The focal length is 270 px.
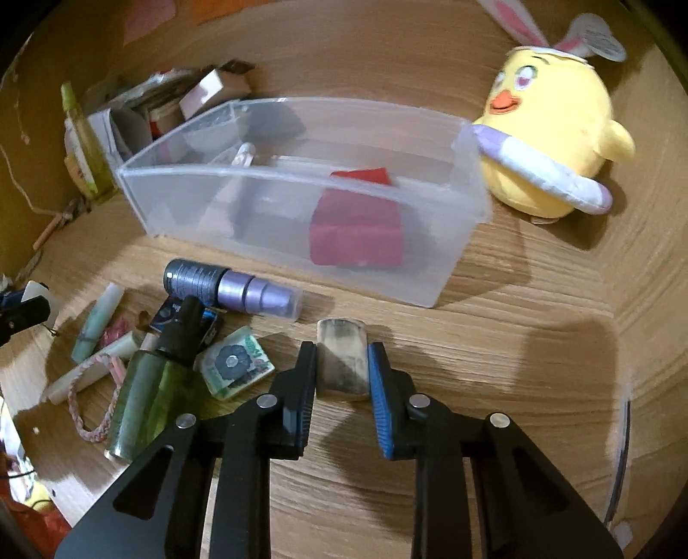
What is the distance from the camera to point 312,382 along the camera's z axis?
0.095 m

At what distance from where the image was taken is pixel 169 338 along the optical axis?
4.26 inches

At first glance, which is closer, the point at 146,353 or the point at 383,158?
the point at 146,353

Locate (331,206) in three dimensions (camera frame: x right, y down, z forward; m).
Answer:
(-0.003, -0.036, 0.115)

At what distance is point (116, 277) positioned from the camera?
177 mm

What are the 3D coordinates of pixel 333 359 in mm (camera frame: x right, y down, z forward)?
(-2, 32, 113)

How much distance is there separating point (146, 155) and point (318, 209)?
18.0 centimetres

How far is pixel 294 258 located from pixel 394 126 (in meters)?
0.160

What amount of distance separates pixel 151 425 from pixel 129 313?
0.117 m

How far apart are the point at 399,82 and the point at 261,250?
0.876 feet

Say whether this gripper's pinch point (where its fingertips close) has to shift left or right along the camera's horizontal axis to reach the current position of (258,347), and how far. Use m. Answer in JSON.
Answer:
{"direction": "left", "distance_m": 0.041}

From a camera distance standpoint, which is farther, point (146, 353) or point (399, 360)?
point (399, 360)

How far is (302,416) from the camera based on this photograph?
72 millimetres

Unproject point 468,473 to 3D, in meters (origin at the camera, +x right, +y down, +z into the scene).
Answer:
(0.061, 0.088, 0.090)

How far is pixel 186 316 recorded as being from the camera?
12.1 centimetres

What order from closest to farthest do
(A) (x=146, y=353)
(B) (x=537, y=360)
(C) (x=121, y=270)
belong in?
(A) (x=146, y=353) < (B) (x=537, y=360) < (C) (x=121, y=270)

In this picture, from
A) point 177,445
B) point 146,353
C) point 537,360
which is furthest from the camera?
point 537,360

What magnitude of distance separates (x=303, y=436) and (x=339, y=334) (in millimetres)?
58

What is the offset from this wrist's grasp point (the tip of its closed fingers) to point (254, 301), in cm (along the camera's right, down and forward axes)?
(-4.6, -2.8, 0.9)

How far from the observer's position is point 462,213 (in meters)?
0.092

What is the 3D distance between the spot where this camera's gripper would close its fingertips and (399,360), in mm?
31

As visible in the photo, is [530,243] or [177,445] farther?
[530,243]

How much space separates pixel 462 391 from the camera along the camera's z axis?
11.9 centimetres

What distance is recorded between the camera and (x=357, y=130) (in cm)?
22.4

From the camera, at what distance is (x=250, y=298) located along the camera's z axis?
13.8 cm

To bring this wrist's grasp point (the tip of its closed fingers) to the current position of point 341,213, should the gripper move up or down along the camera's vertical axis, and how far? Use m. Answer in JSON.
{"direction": "up", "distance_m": 0.069}

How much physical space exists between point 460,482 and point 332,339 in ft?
0.278
